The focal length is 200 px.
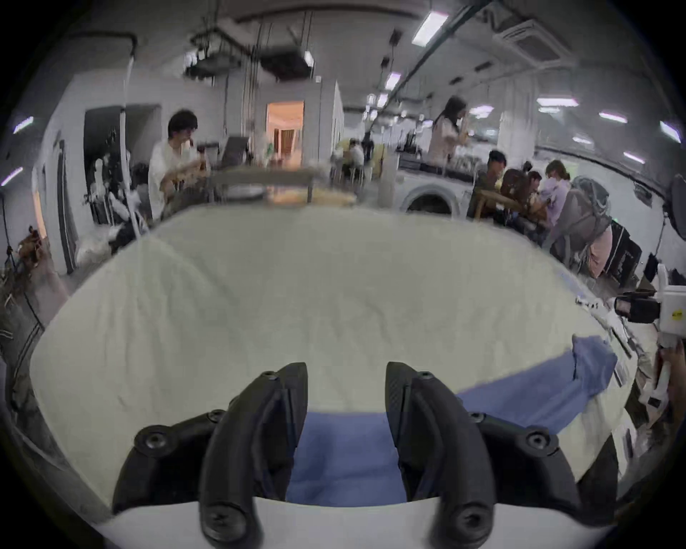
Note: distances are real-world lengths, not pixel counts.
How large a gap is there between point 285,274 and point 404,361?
11.19 inches

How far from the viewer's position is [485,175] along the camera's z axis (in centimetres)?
129.0

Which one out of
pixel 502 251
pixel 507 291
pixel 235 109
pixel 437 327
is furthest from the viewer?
pixel 235 109

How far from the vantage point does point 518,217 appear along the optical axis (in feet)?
3.985

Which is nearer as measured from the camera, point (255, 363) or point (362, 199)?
point (255, 363)

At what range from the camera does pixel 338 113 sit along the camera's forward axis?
4.899 metres

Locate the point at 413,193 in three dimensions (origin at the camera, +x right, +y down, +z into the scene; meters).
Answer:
(0.464, -0.537, 1.229)

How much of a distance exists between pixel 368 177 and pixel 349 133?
6.537ft

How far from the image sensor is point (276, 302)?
34.0cm

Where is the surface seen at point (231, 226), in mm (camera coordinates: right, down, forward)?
(-386, -167, 625)

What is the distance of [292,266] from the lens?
443 millimetres

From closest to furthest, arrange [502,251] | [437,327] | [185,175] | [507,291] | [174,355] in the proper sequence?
1. [174,355]
2. [437,327]
3. [507,291]
4. [502,251]
5. [185,175]

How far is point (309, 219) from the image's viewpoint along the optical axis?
735 mm

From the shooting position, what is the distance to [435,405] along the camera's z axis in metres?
0.063

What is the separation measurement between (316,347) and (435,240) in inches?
22.34

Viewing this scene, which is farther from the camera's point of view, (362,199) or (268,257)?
(362,199)

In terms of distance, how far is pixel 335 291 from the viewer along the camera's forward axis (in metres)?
0.383

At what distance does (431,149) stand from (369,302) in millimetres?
2026

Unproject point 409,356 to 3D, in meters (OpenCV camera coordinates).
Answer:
(0.096, 0.118, 0.268)

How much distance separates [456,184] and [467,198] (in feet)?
0.452

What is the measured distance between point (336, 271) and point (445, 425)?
39.7 cm

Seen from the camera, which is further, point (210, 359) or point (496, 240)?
point (496, 240)

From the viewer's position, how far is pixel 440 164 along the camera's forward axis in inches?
43.61
